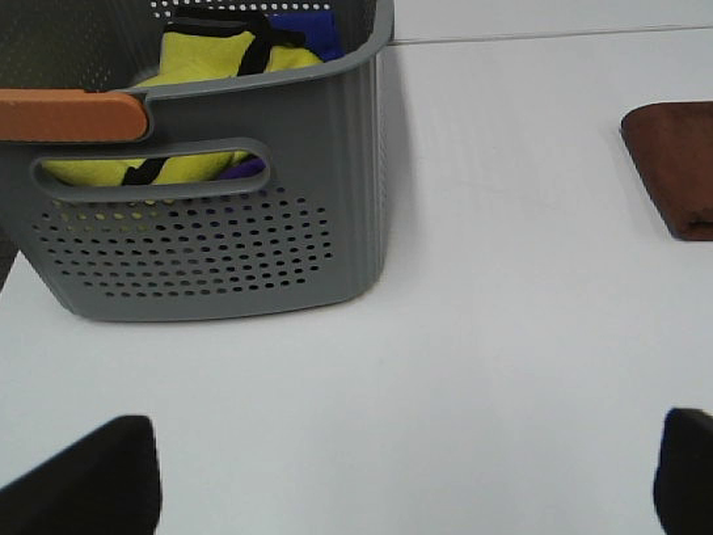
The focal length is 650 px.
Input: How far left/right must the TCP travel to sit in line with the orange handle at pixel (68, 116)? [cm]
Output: 15cm left
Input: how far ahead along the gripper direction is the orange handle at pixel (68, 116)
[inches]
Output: approx. 8in
